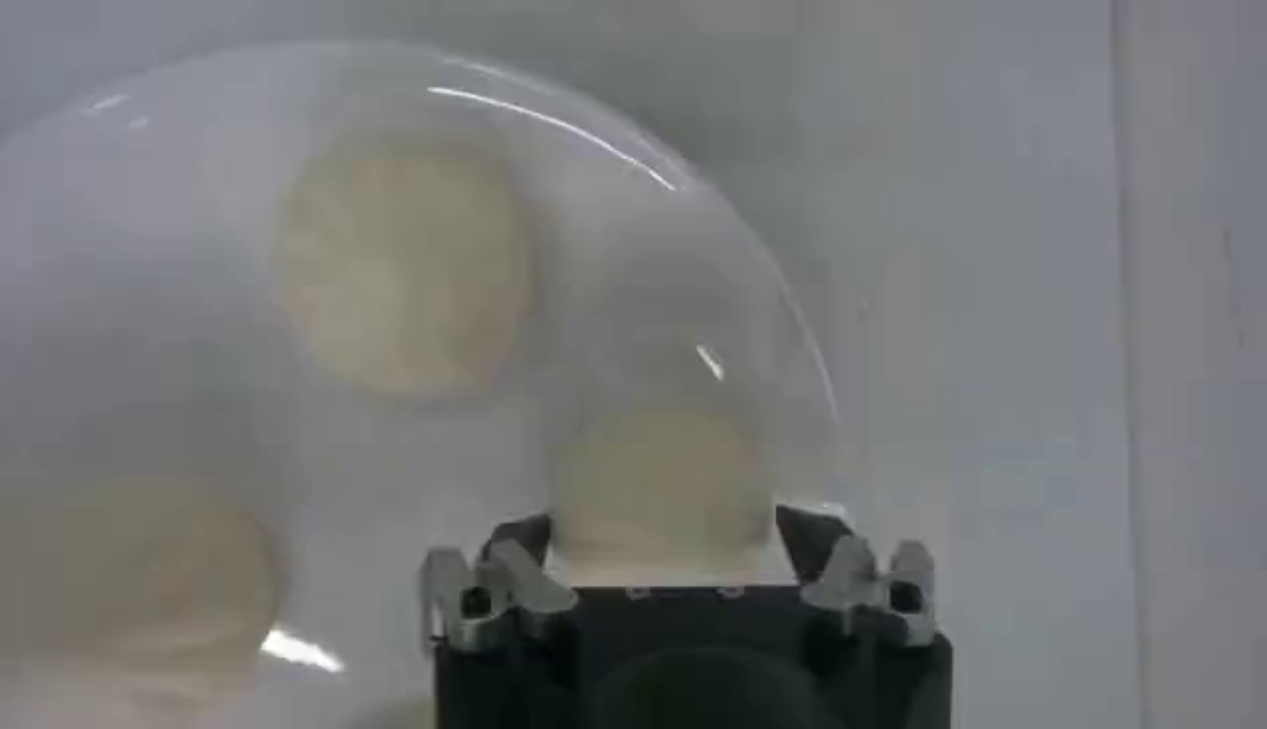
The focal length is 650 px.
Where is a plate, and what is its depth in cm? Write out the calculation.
Location: (161, 379)
Edge pixels: (116, 474), (699, 179)
Span in pixels = sqrt((699 - 116)^2 + (474 - 179)^2) = 653 px
Real span: about 20.3 cm
Distance = focal length * real span / span in pixels = 650 * 20.3 / 653 = 20.2 cm
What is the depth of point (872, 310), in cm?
26.4
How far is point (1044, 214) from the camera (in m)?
0.287
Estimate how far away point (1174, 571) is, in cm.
29.0
